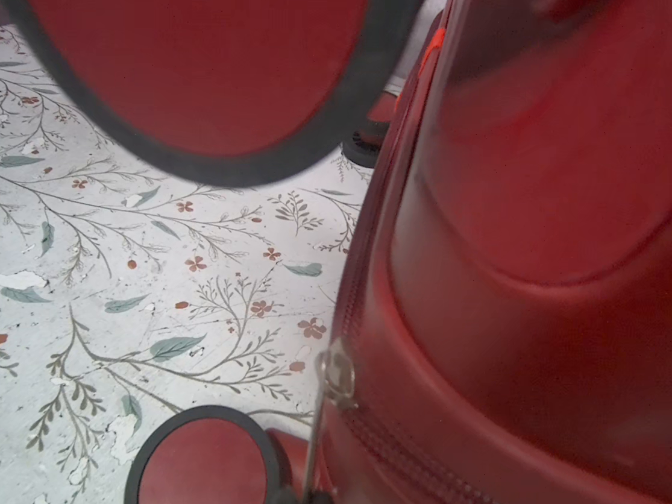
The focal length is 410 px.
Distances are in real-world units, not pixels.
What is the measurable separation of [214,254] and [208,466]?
0.15m

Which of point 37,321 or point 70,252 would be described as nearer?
point 37,321

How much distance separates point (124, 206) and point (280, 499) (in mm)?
282

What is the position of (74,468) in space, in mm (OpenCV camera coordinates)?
(-122, 94, 172)

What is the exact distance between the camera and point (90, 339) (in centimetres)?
22.0

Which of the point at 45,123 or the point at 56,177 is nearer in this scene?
the point at 56,177

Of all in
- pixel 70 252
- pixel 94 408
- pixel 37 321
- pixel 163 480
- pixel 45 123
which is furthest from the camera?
pixel 45 123

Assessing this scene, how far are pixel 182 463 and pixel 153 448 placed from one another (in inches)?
0.62

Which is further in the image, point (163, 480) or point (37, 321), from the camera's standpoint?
point (37, 321)

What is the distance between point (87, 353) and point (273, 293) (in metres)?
0.12

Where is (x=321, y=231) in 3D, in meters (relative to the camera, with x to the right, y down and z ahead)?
(-0.013, -0.014, 0.326)

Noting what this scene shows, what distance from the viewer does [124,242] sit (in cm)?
27.8

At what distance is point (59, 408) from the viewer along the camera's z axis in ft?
0.62

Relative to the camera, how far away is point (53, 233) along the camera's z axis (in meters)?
0.27

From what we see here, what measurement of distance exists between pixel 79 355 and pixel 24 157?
20.9cm

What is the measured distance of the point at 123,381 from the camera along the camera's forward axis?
206 millimetres

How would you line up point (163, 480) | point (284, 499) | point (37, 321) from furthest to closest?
point (37, 321), point (163, 480), point (284, 499)

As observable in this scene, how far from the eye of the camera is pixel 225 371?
222 millimetres

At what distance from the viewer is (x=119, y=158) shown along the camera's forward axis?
0.35 m

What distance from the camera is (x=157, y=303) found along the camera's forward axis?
24.6 cm

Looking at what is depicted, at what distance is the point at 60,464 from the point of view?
0.563 feet

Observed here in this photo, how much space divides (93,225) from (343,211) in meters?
0.20

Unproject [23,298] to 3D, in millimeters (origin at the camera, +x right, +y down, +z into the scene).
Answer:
(-191, 27, 231)
